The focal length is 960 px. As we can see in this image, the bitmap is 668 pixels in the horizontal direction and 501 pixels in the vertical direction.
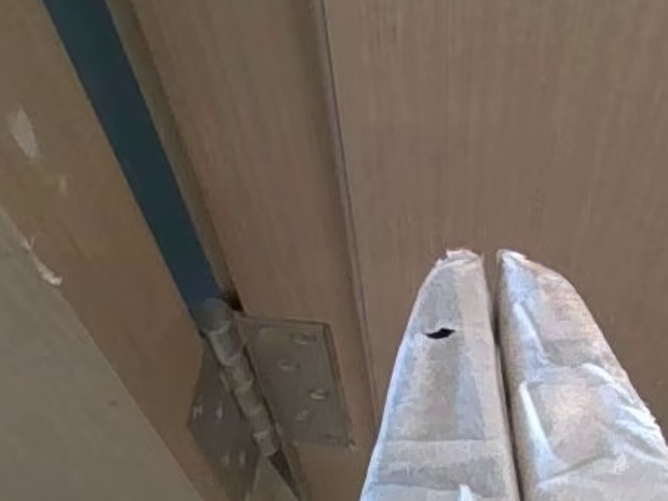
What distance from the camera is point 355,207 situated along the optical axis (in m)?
0.34

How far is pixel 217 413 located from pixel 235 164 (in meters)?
0.17

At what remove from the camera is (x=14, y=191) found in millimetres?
271

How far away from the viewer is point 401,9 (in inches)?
10.17

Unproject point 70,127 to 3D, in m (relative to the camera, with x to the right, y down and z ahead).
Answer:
(-0.077, -0.035, 0.296)

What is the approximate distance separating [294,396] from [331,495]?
148mm

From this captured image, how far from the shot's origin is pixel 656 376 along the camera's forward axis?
40.7 cm

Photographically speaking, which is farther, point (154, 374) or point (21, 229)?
point (154, 374)

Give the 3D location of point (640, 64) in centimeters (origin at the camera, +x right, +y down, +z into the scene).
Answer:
(8.3, -5.0, 25.9)

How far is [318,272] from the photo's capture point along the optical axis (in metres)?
0.40

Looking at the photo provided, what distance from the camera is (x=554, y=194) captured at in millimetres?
312

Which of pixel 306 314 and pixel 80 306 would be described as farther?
pixel 306 314

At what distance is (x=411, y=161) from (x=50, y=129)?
10.9cm

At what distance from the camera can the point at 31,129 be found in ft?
0.91

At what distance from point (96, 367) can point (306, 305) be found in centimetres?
10.7

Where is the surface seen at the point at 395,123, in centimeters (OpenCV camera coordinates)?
(1.9, -3.8, 29.5)

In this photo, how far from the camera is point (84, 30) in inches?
11.41

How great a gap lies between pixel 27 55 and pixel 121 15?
0.04 metres

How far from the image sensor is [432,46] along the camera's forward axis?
0.877 ft

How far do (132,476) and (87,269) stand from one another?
6.33 inches
